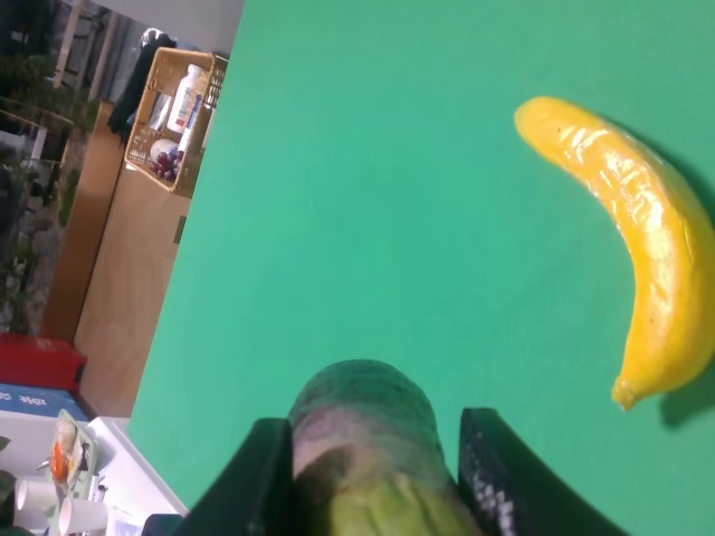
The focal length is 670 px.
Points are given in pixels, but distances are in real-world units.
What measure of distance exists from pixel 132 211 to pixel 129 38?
910 mm

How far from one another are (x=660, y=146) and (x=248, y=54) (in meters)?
0.513

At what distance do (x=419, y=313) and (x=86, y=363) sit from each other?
2103 mm

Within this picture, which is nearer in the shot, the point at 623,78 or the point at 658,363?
the point at 658,363

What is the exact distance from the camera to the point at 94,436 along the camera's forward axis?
3.567 ft

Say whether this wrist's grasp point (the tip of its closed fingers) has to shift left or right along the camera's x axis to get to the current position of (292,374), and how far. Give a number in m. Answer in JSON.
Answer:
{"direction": "left", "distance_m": 0.053}

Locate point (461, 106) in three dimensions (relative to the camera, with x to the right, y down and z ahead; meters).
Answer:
(0.074, -0.114, 0.464)

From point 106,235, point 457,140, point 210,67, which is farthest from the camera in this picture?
point 106,235

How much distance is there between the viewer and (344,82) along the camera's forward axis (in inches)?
22.86

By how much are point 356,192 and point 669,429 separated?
43.5 centimetres

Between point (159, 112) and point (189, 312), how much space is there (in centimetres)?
58.5

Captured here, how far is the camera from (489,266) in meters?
0.407

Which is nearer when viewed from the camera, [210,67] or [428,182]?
[428,182]

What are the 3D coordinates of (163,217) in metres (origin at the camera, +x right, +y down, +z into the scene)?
(-0.598, -0.174, 2.118)

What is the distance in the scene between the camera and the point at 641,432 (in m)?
0.106

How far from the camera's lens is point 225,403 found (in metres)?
0.587

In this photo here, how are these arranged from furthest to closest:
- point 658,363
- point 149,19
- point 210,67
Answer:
point 210,67, point 149,19, point 658,363

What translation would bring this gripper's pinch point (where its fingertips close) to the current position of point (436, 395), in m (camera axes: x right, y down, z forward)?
(0.045, 0.045, 0.292)

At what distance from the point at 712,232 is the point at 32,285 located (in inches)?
107.37

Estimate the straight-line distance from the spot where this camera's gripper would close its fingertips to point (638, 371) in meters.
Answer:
0.202

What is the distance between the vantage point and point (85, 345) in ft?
7.708

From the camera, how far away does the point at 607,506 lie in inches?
12.37

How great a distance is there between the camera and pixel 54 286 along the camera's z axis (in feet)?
8.566

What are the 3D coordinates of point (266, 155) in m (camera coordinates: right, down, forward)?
(-0.085, -0.113, 0.652)

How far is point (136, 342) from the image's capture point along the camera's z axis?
6.612ft

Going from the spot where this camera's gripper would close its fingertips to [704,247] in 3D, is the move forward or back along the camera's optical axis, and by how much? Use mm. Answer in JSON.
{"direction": "forward", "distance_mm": 174}
